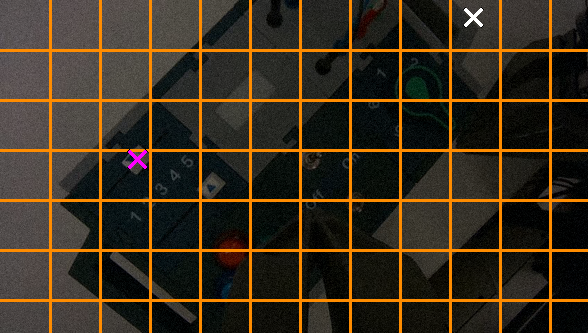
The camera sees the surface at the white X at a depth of 0.362 metres.
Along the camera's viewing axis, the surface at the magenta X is 0.222 metres out.
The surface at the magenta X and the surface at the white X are 0.404 metres apart.
